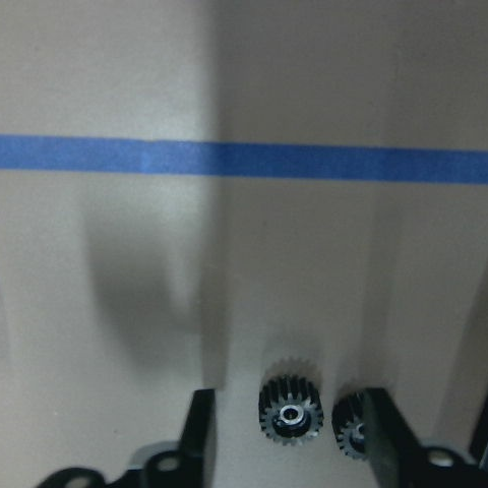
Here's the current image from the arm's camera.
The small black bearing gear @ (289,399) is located 0.7 cm from the end effector's fingertips.
